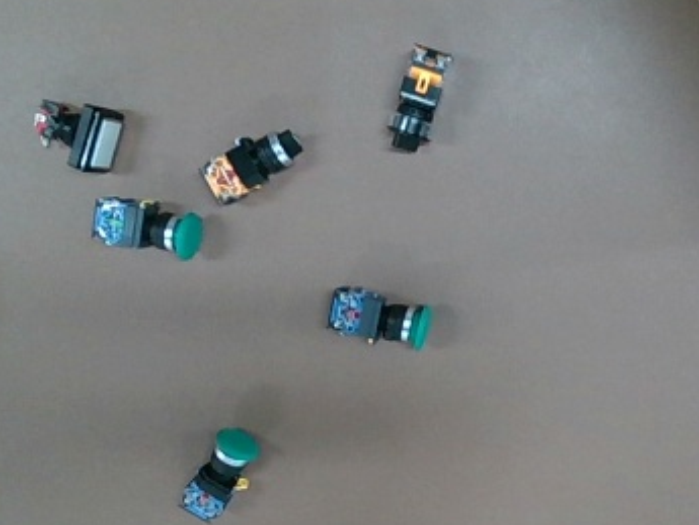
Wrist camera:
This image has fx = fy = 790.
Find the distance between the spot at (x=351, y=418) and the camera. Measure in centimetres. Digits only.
67.0
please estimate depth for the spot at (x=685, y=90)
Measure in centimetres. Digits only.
59.2
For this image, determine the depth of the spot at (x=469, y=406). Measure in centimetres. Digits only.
65.3
